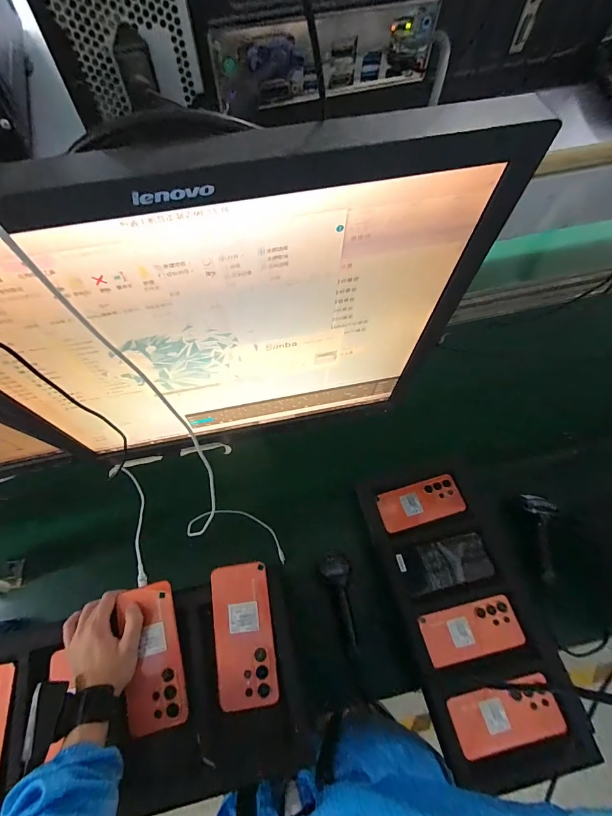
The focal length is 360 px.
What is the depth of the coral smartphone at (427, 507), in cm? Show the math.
Opposite edges: (379, 516), (460, 491)
Actual size across the line of sight ≈ 17.0 cm
Apparent size = sqrt((460 - 379)^2 + (516 - 491)^2) = 85 px
Depth = focal length * actual size / apparent size = 360 * 17.0 / 85 = 72.0 cm
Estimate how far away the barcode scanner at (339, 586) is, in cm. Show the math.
Opposite edges: (326, 557), (357, 651)
Actual size across the line of sight ≈ 18.9 cm
Apparent size = sqrt((357 - 326)^2 + (651 - 557)^2) = 99 px
Depth = focal length * actual size / apparent size = 360 * 18.9 / 99 = 68.7 cm
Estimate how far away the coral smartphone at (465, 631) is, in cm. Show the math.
Opposite edges: (425, 645), (518, 620)
Actual size across the line of sight ≈ 16.4 cm
Apparent size = sqrt((518 - 425)^2 + (645 - 620)^2) = 96 px
Depth = focal length * actual size / apparent size = 360 * 16.4 / 96 = 61.5 cm
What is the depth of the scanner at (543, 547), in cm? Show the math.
Opposite edges: (528, 494), (552, 584)
Actual size across the line of sight ≈ 18.5 cm
Apparent size = sqrt((552 - 528)^2 + (584 - 494)^2) = 93 px
Depth = focal length * actual size / apparent size = 360 * 18.5 / 93 = 71.6 cm
